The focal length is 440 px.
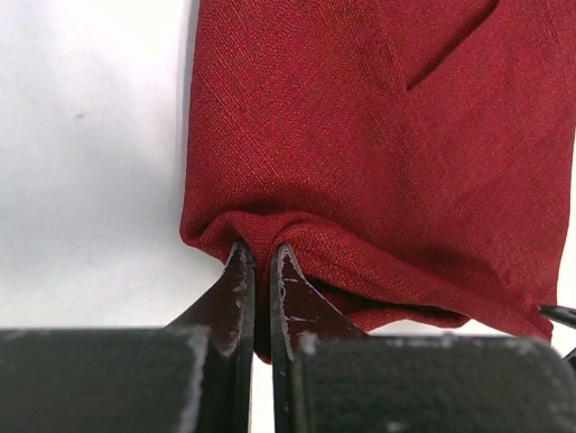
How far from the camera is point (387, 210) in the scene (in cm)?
19.6

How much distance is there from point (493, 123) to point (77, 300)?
0.209 meters

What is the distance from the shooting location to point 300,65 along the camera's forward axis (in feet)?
0.514

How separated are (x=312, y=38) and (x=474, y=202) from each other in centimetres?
13.0

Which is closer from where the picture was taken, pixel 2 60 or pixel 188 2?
pixel 2 60

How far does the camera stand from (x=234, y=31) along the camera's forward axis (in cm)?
13.7

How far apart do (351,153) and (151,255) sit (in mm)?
87

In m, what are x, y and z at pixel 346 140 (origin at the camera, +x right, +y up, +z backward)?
(0.023, 0.030, -0.175)

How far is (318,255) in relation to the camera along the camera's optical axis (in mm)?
162

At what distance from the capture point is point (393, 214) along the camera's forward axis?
199mm

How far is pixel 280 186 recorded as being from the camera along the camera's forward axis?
0.158m

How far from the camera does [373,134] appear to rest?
183 mm

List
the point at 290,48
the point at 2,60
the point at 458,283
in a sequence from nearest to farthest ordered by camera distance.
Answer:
the point at 2,60 → the point at 290,48 → the point at 458,283

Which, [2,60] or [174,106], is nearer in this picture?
[2,60]

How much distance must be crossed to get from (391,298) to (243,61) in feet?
0.370

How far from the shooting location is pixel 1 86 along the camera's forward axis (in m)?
0.108

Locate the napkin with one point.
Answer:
(390, 98)

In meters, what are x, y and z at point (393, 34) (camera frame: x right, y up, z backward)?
(0.043, 0.075, -0.179)
